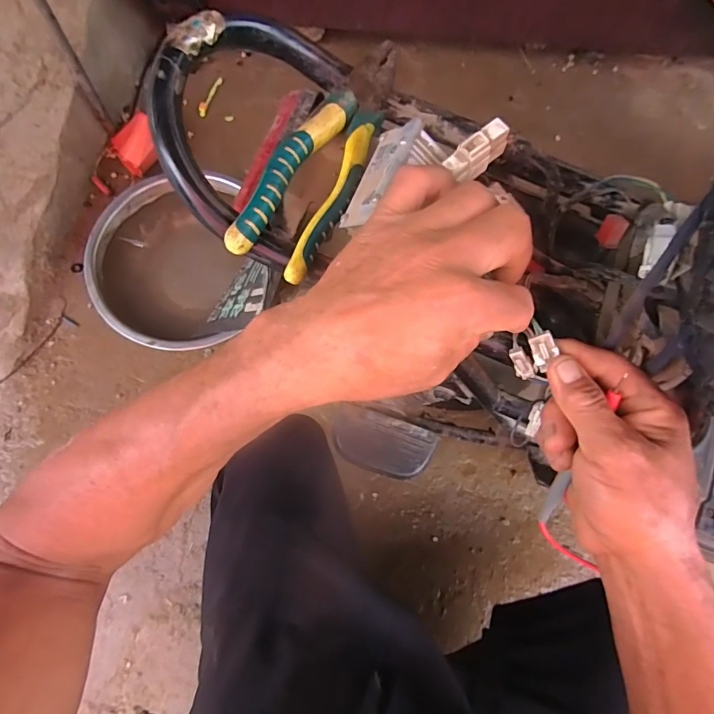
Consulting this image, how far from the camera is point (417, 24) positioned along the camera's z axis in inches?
38.68

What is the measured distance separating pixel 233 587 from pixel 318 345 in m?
0.37

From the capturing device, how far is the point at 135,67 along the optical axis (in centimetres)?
107.9

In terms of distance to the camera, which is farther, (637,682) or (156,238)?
(156,238)

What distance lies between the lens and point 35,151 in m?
0.92

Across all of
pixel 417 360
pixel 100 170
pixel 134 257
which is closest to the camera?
pixel 417 360

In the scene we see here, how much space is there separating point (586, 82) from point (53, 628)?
1438 millimetres

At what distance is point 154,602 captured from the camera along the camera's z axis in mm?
757

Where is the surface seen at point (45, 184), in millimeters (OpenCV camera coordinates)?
(-653, -357, 913)

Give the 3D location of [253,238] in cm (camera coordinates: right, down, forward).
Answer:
(-6.4, -7.2, 26.9)

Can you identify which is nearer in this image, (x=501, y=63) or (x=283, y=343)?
(x=283, y=343)

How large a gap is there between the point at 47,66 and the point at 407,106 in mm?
1008

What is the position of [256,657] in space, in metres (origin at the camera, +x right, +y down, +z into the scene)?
(-0.104, 0.312, 0.433)

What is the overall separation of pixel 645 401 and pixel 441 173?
0.18m

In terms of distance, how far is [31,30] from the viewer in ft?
3.10

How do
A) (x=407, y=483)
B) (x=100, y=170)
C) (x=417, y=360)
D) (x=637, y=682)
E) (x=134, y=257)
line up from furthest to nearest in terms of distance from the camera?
(x=100, y=170) → (x=134, y=257) → (x=407, y=483) → (x=637, y=682) → (x=417, y=360)

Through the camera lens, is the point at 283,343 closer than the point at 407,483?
Yes

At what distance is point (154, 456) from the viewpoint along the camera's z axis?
0.24 metres

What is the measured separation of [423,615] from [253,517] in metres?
0.43

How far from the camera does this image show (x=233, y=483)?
1.780 ft

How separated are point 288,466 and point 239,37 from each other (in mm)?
414

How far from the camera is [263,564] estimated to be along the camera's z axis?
469 mm

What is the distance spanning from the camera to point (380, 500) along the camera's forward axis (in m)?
0.81
